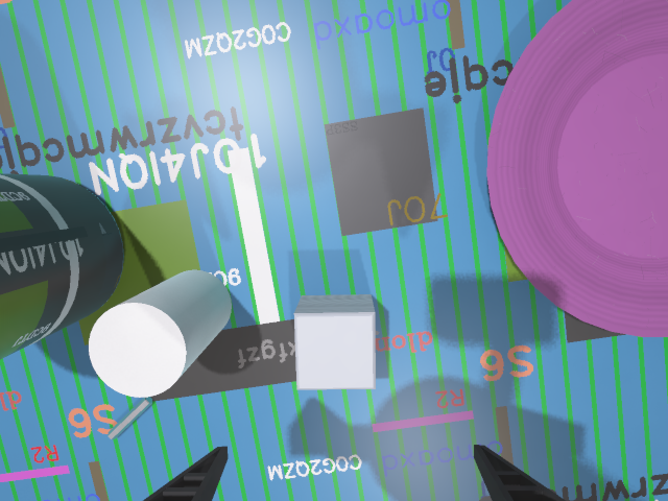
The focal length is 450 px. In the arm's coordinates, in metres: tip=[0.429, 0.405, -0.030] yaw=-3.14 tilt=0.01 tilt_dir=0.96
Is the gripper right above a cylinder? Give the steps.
Cylinder: at (159, 333)
Where the gripper would land: (349, 380)
Gap right in the picture ≈ -0.068 m
Gap up in the picture ≈ 0.032 m
Picture right, in the arm's axes = (cos(yaw), sin(yaw)) = (cos(-3.14), sin(-3.14)) = (-1.000, -0.002)
Picture up, in the arm's axes = (-sin(yaw), cos(yaw)) = (0.002, -1.000)
Move = gap right · picture right + gap up · picture up = -0.068 · (-1.000, -0.002) + 0.032 · (0.002, -1.000) = (0.068, -0.032) m
Goal = tip + move = (0.429, 0.405) + (0.068, -0.032) = (0.497, 0.373) m
Distance to move = √(0.068² + (-0.032)²) = 0.075 m
Lined up (within 0.02 m)? 0.075 ≥ 0.02, so no
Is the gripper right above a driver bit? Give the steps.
Driver bit: at (129, 418)
Where the gripper would land: (349, 380)
Gap right in the picture ≈ -0.114 m
Gap up in the picture ≈ -0.034 m
Picture right, in the arm's axes = (cos(yaw), sin(yaw)) = (cos(-3.14), sin(-3.14)) = (-1.000, -0.002)
Picture up, in the arm's axes = (-sin(yaw), cos(yaw)) = (0.002, -1.000)
Move = gap right · picture right + gap up · picture up = -0.114 · (-1.000, -0.002) + (-0.034) · (0.002, -1.000) = (0.114, 0.034) m
Goal = tip + move = (0.429, 0.405) + (0.114, 0.034) = (0.543, 0.439) m
Distance to move = √(0.114² + 0.034²) = 0.119 m
Lined up (within 0.02 m)? 0.119 ≥ 0.02, so no
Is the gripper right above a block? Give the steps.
Block: at (335, 342)
Where the gripper would land: (349, 380)
Gap right in the picture ≈ -0.005 m
Gap up in the picture ≈ 0.017 m
Picture right, in the arm's axes = (cos(yaw), sin(yaw)) = (cos(-3.14), sin(-3.14)) = (-1.000, -0.002)
Picture up, in the arm's axes = (-sin(yaw), cos(yaw)) = (0.002, -1.000)
Move = gap right · picture right + gap up · picture up = -0.005 · (-1.000, -0.002) + 0.017 · (0.002, -1.000) = (0.005, -0.017) m
Goal = tip + move = (0.429, 0.405) + (0.005, -0.017) = (0.434, 0.388) m
Distance to move = √(0.005² + (-0.017)²) = 0.018 m
Lined up (within 0.02 m)? 0.018 < 0.02, so yes
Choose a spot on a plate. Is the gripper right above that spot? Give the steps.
Plate: at (589, 164)
Where the gripper would land: (349, 380)
Gap right in the picture ≈ 0.114 m
Gap up in the picture ≈ 0.091 m
Picture right, in the arm's axes = (cos(yaw), sin(yaw)) = (cos(-3.14), sin(-3.14)) = (-1.000, -0.002)
Picture up, in the arm's axes = (-sin(yaw), cos(yaw)) = (0.002, -1.000)
Move = gap right · picture right + gap up · picture up = 0.114 · (-1.000, -0.002) + 0.091 · (0.002, -1.000) = (-0.114, -0.091) m
Goal = tip + move = (0.429, 0.405) + (-0.114, -0.091) = (0.315, 0.314) m
Distance to move = √((-0.114)² + (-0.091)²) = 0.146 m
Lined up (within 0.02 m)? 0.146 ≥ 0.02, so no
